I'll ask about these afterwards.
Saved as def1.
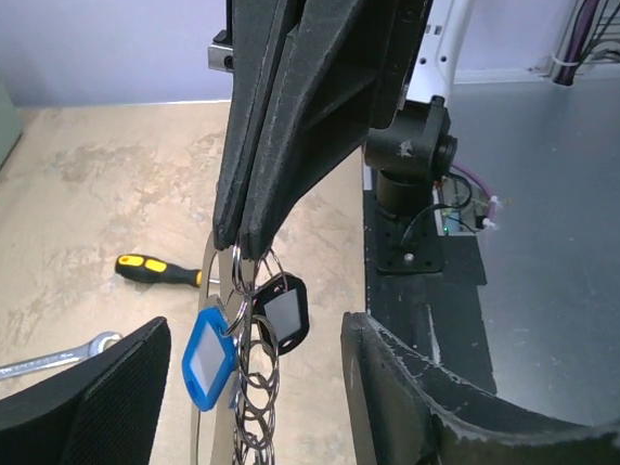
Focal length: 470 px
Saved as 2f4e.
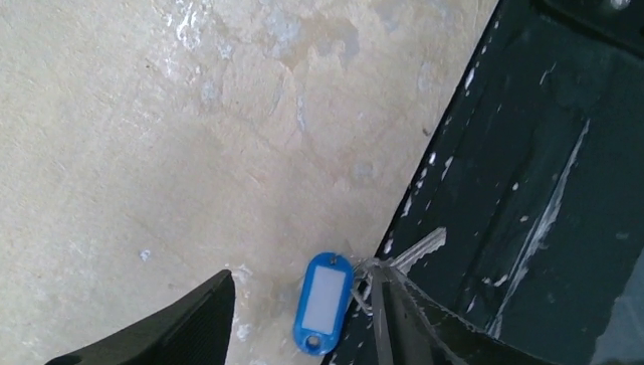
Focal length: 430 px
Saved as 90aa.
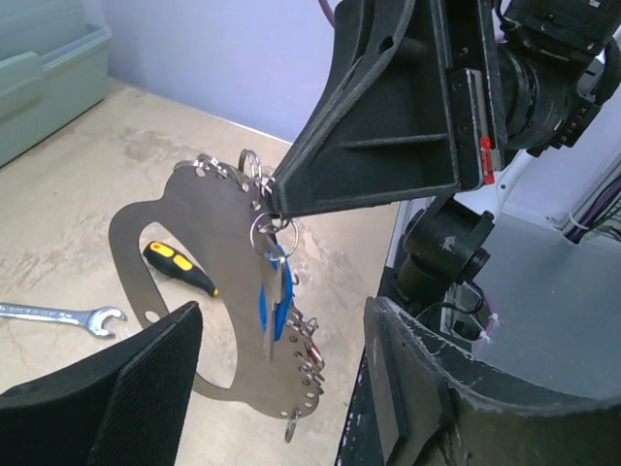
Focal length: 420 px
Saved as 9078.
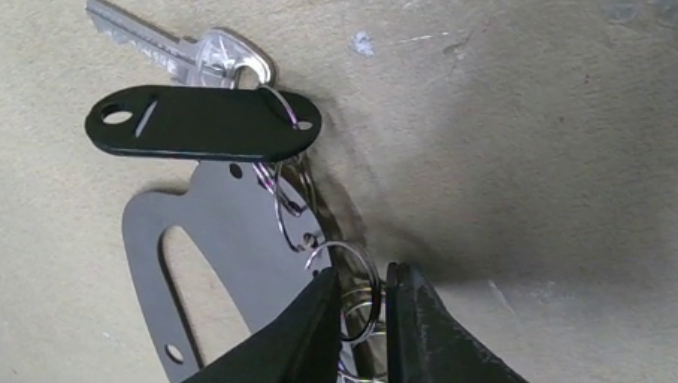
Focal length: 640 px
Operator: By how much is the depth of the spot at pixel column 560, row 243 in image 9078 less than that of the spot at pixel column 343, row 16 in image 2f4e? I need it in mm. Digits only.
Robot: 82
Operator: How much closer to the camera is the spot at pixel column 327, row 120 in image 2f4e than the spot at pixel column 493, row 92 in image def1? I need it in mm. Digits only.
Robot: 495
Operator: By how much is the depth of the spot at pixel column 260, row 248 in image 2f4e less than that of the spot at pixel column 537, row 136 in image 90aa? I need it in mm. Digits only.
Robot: 39
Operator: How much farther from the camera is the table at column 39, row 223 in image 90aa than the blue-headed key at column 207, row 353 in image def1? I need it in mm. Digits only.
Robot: 370
